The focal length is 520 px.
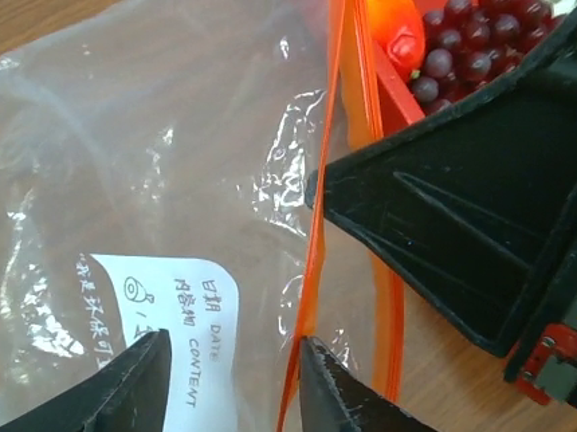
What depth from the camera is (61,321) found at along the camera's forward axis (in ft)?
1.098

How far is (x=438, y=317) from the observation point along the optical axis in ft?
1.269

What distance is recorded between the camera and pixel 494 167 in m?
0.127

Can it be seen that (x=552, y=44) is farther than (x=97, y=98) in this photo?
No

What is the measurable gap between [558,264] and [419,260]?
1.65 inches

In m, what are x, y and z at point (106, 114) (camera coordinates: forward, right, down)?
(0.380, -0.132, -0.073)

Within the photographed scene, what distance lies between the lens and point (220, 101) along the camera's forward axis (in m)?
0.399

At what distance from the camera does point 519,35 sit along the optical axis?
40.0 centimetres

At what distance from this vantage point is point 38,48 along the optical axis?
0.386 meters

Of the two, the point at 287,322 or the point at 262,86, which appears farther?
the point at 262,86

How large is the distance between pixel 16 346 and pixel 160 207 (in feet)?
0.436

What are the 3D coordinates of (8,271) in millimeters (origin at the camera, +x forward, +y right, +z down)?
(338, -187, 37)

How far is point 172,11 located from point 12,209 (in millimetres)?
194

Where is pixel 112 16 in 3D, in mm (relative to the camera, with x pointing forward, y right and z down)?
(405, -135, -152)

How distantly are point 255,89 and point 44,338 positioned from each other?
0.234 meters

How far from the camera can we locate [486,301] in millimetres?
131

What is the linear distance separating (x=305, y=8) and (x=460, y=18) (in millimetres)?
116

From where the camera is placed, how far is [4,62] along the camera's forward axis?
0.376 meters

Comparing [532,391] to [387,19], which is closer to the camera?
[532,391]

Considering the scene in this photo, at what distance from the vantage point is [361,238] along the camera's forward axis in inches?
6.25

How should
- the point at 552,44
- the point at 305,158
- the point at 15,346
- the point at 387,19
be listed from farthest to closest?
1. the point at 305,158
2. the point at 387,19
3. the point at 15,346
4. the point at 552,44

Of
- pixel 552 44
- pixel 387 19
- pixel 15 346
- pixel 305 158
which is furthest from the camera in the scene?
pixel 305 158

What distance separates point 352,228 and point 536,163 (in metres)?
0.057
